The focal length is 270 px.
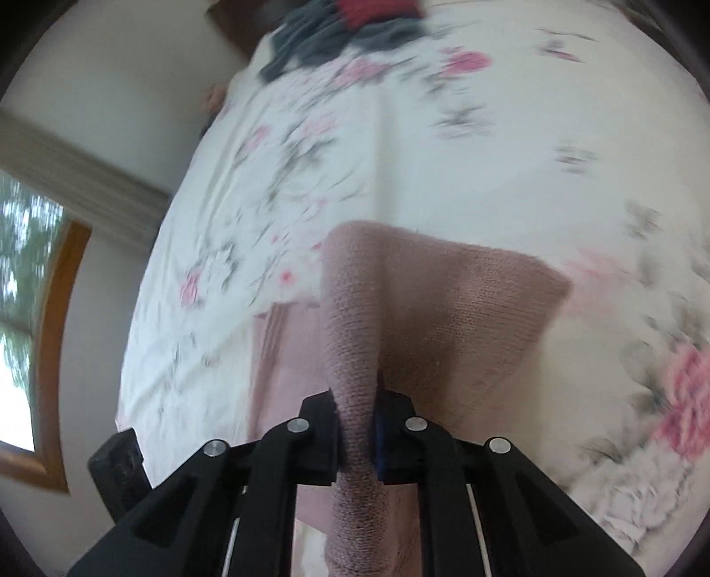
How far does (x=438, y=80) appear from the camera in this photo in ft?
1.079

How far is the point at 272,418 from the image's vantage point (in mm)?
312

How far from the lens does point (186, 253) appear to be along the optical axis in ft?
1.915

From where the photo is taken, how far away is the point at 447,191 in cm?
27.9

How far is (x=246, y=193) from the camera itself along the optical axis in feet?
1.676

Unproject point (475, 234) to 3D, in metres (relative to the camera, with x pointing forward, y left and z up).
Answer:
(0.246, -0.119, 0.067)

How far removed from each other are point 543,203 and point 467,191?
0.088m

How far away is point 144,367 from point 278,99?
32.39 inches

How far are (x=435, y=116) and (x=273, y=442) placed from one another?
1.389 ft

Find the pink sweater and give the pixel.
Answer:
[443, 302]

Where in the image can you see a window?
[26, 333]

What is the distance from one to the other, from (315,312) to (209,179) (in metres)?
0.604

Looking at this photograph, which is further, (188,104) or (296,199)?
(188,104)

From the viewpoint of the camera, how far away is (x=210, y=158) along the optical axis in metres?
0.702

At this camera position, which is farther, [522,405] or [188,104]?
[188,104]

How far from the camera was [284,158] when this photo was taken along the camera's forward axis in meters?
0.478

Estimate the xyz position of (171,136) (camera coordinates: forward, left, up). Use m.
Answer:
(1.029, 1.017, 0.908)

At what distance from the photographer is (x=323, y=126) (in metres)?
0.443
